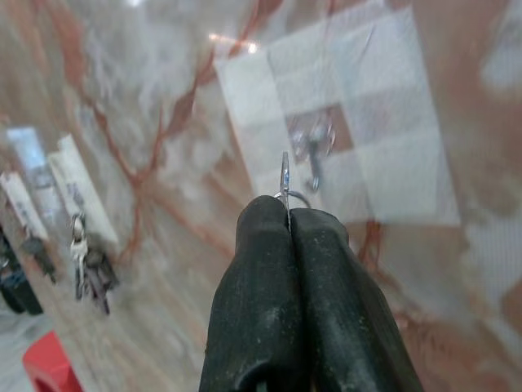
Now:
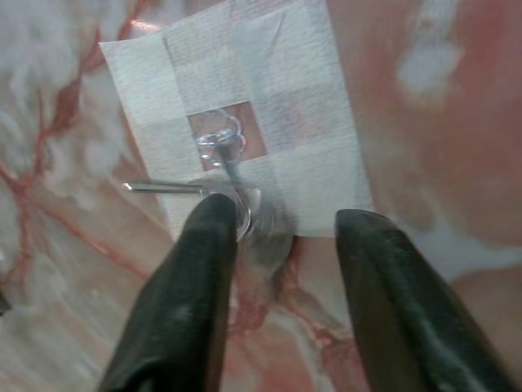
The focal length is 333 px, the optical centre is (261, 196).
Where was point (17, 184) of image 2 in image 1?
[135, 179]
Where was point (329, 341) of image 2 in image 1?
[406, 324]
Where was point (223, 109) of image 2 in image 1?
[316, 111]
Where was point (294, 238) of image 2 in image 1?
[375, 223]
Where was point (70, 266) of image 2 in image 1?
[172, 249]
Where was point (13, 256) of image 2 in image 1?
[125, 238]
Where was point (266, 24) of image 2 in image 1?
[357, 37]
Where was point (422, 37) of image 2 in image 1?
[506, 38]
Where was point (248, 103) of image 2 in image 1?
[338, 104]
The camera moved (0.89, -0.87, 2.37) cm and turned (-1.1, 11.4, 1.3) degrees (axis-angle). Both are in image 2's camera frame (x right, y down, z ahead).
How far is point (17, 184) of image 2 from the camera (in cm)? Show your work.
In image 1: (135, 179)
Lens distortion: small
Without the rotation = (135, 179) rotated by (1.1, -11.4, -1.3) degrees = (51, 174)
Parallax in x = 51 - 17 = 34 px
Pixels from centre = 51 - 261 = -210 px
Depth = (focal length * move right - pixels from centre * move ahead) / parallax = (333 * 0.89 - (-210) * 2.37) / 34 = (296.37 - (-497.7)) / 34 = 794.07 / 34 = 23.4 cm
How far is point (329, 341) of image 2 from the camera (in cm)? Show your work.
In image 1: (406, 324)
Lens distortion: small
Without the rotation = (406, 324) rotated by (1.1, -11.4, -1.3) degrees = (334, 307)
Parallax in y = 307 - 341 = -34 px
Pixels from centre = 307 - 196 = 111 px
Depth = (focal length * move down - pixels from centre * move ahead) / parallax = (333 * (-0.87) - 111 * 2.37) / (-34) = (-289.71 - 263.07) / (-34) = -552.78 / (-34) = 16.3 cm
